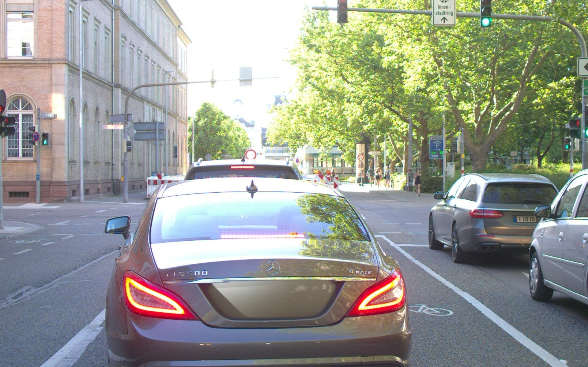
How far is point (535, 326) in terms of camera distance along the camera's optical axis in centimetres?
1031

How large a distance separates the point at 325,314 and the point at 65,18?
40.4 m

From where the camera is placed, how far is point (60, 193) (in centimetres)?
4418

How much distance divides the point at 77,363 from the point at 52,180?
37.1 m

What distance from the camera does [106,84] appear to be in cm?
5182

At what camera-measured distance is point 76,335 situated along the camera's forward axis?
9.58 metres

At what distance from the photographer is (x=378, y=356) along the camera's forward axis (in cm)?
570

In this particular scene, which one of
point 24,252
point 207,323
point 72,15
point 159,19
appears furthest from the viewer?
point 159,19

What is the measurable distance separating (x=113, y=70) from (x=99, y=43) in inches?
152

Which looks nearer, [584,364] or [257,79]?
[584,364]

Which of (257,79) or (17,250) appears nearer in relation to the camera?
(17,250)

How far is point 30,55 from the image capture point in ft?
146

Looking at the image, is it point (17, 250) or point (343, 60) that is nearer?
point (17, 250)

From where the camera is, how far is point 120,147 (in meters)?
56.2

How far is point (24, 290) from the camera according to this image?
13.4 m

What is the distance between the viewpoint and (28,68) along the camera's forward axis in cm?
4431

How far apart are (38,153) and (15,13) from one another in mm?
5971

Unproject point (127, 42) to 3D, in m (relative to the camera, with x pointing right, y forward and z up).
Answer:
(-8.87, 56.69, 7.39)

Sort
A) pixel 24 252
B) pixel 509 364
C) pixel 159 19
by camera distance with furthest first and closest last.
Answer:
pixel 159 19
pixel 24 252
pixel 509 364

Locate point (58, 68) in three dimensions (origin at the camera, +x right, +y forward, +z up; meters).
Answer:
(-9.86, 44.34, 4.67)

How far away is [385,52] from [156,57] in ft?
48.9

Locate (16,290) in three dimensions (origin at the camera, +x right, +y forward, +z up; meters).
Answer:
(-3.52, 13.42, -1.41)

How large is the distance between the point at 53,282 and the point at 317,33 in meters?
58.1
